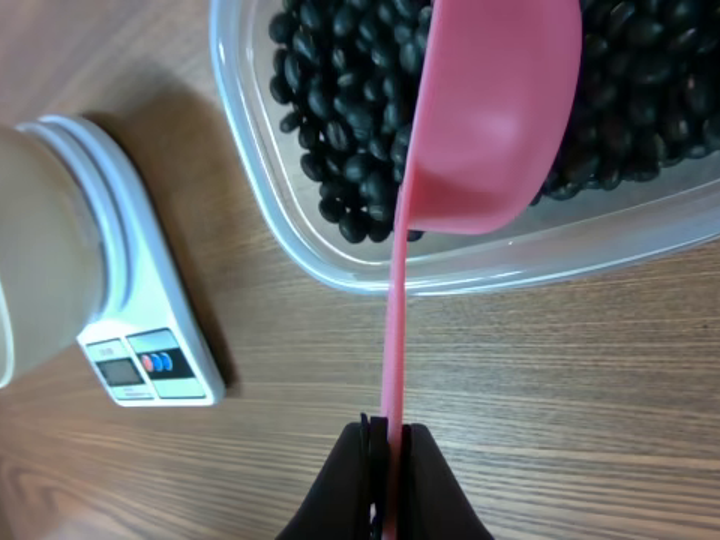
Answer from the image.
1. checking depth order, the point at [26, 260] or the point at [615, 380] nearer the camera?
the point at [615, 380]
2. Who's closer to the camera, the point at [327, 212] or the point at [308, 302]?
the point at [327, 212]
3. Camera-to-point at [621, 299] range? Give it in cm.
17 cm
